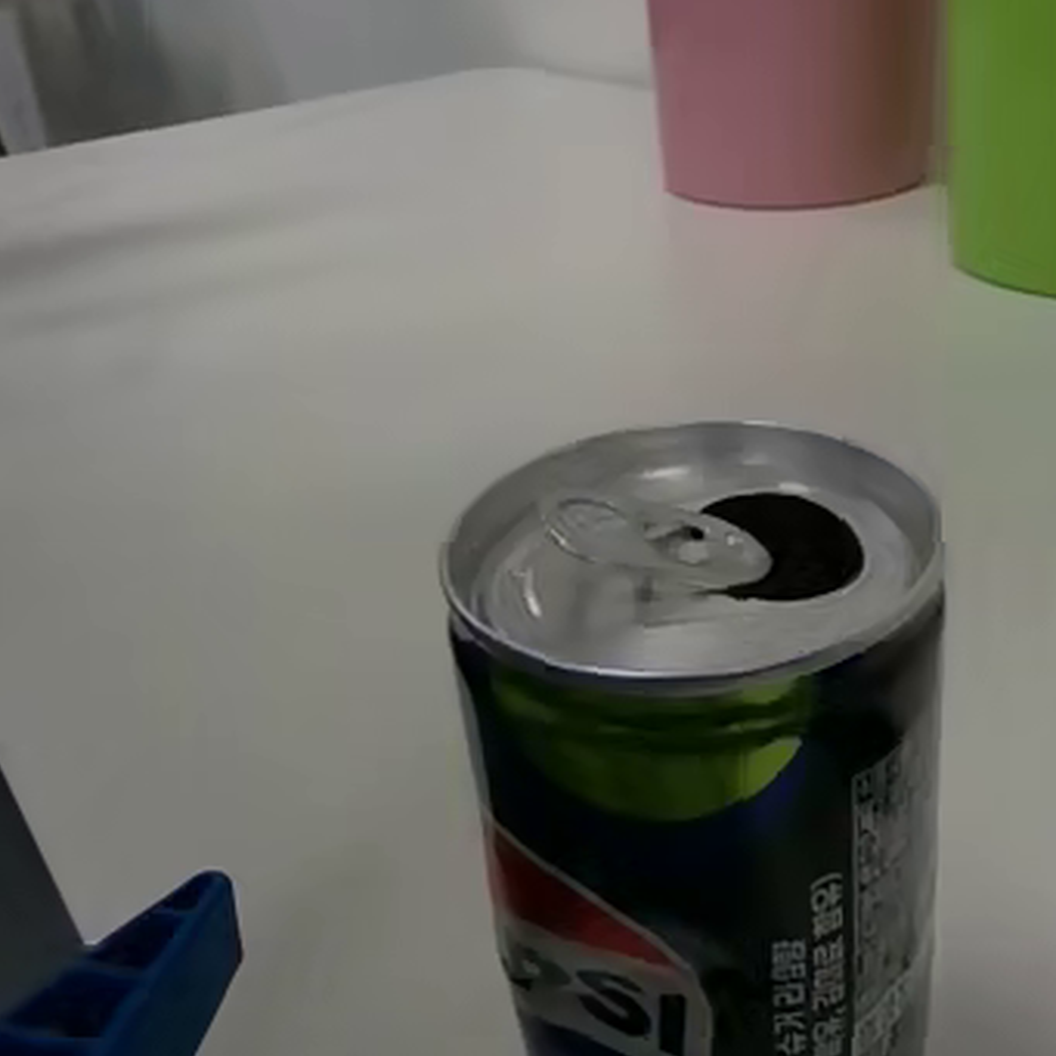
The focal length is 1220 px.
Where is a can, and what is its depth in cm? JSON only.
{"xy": [713, 884], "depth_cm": 11.7}
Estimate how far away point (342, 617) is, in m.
0.31
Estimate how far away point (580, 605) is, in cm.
12.0
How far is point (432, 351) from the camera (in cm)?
47.9
